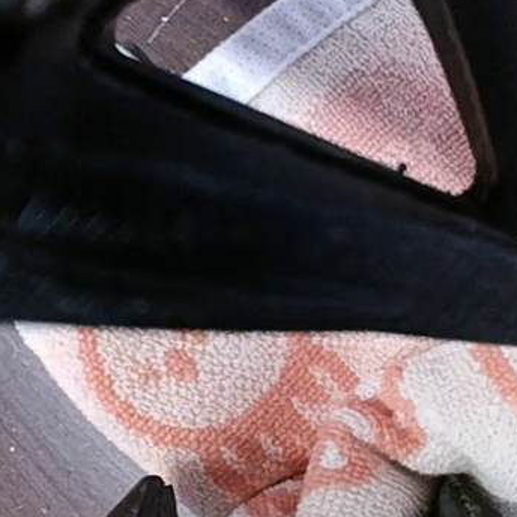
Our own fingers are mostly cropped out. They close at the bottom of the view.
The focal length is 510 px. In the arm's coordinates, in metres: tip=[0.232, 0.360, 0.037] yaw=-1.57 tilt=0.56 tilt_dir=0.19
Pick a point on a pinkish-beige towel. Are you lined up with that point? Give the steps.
Pinkish-beige towel: at (304, 442)
Going straight down, the gripper lands at: (301, 501)
Offset right in the image ≈ 0.001 m
Offset up in the image ≈ 0.013 m
Image right, in the arm's axes = (cos(yaw), sin(yaw)) = (cos(-1.57), sin(-1.57)) = (0.001, -1.000)
Image up, in the arm's axes = (-sin(yaw), cos(yaw)) = (1.000, 0.001)
Move = offset right × image right + offset up × image up = 0.001 × (0.001, -1.000) + 0.013 × (1.000, 0.001) = (0.013, -0.001) m
New position = tip + move = (0.232, 0.360) + (0.013, -0.001) = (0.245, 0.359) m
Distance to move = √(0.013² + (-0.001)²) = 0.013 m
Lined up (within 0.02 m)? 0.013 < 0.02, so yes
